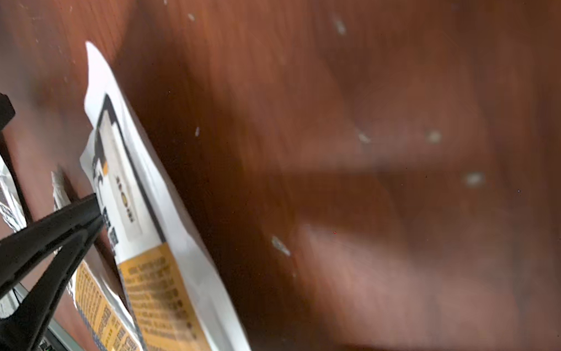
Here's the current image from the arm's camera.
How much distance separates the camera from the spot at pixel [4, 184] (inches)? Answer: ~10 in
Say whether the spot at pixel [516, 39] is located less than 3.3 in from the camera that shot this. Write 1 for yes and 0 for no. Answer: 1
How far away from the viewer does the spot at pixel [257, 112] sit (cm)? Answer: ~8 cm
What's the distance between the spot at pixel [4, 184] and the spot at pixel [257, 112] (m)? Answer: ~0.28 m
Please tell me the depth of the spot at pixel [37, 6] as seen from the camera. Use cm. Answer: ~12 cm
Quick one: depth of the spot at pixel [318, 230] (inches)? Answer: ~3 in
